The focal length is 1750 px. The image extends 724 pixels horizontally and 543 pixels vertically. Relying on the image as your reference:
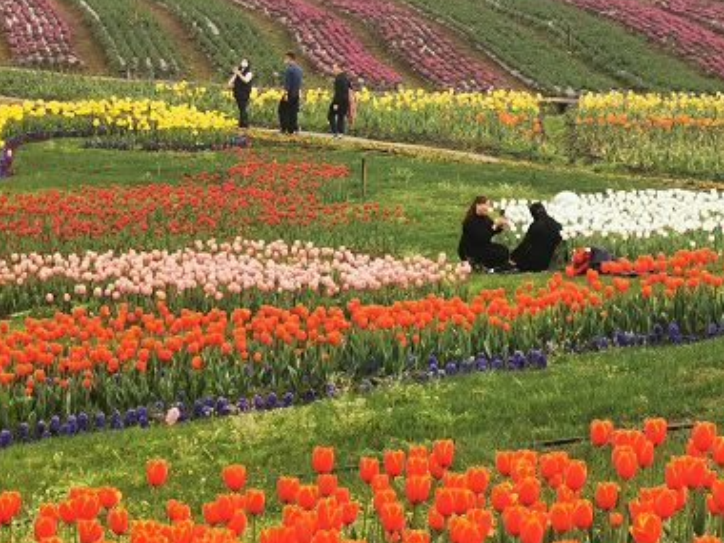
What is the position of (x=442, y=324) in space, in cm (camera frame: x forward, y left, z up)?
(1568, -72, -48)

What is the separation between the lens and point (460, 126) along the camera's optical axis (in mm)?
38939

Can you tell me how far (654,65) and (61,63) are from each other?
18714 mm

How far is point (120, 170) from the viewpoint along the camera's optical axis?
31.7 m

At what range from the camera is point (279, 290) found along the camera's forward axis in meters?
18.5

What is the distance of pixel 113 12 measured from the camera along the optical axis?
61848 mm

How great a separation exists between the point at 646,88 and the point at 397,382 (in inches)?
1574

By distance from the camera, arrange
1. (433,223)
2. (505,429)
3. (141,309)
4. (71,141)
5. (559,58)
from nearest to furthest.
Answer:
(505,429)
(141,309)
(433,223)
(71,141)
(559,58)

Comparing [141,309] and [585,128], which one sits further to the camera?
[585,128]

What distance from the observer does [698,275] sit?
16.7m

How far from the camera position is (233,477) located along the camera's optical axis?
8.20 meters

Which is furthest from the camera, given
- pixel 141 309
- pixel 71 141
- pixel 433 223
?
pixel 71 141

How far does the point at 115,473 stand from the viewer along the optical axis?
12636mm

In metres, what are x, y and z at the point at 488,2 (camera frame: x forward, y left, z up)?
(67.09, -4.83, 10.24)

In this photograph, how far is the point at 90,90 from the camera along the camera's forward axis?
46083 mm

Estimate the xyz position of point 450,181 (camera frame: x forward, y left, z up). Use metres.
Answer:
(30.54, -1.54, 1.56)

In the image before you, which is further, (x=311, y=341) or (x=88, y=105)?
(x=88, y=105)

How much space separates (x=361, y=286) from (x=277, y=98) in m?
25.2

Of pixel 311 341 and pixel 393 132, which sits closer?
pixel 311 341

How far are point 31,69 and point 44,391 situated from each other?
40292 mm

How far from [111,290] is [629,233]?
702 centimetres

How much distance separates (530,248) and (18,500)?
42.2 ft

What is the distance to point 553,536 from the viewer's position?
27.1ft
